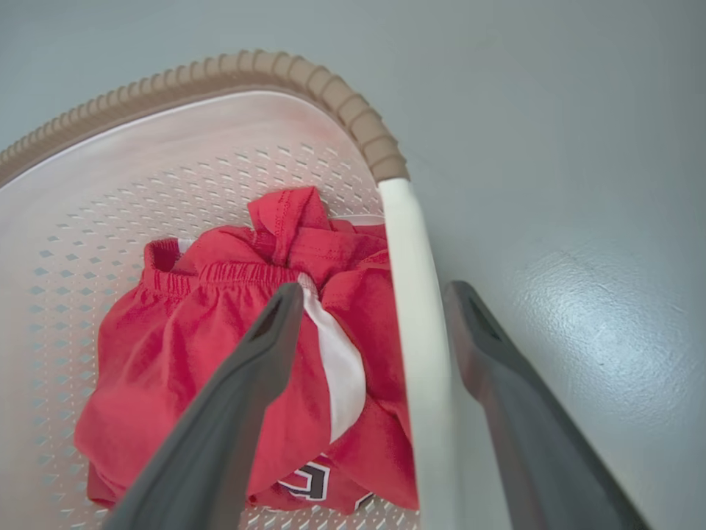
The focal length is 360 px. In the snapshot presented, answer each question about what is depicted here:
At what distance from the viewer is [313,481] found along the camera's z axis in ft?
0.559

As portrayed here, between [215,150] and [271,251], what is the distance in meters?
0.054

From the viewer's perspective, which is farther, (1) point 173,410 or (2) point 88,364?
(2) point 88,364

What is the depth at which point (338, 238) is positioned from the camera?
6.93 inches

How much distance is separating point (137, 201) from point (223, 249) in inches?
2.11

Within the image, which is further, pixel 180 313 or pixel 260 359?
pixel 180 313

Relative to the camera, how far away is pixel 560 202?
20.9cm

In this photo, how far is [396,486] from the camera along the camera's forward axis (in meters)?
0.151

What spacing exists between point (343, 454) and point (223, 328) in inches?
2.99

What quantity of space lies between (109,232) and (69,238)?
0.065ft

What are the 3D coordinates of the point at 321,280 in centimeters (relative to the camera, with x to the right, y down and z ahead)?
(-1.5, 0.8, 17.4)

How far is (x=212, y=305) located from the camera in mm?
171

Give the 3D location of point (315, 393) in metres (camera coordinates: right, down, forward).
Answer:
(-0.015, 0.051, 0.143)

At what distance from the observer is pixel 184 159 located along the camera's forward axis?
170 millimetres

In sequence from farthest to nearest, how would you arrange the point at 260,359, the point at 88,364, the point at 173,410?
the point at 88,364
the point at 173,410
the point at 260,359

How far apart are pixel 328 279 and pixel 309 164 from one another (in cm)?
5.5

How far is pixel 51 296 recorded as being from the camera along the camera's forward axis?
0.203 m

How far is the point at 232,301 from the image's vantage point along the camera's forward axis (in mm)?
170

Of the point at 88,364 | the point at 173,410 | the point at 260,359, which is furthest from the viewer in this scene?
the point at 88,364

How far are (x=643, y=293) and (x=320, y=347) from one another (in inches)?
7.16

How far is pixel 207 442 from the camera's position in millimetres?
66

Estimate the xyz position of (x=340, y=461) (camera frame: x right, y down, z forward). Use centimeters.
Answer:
(-0.5, 8.5, 15.5)

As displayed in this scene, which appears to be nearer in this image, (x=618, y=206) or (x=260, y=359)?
(x=260, y=359)
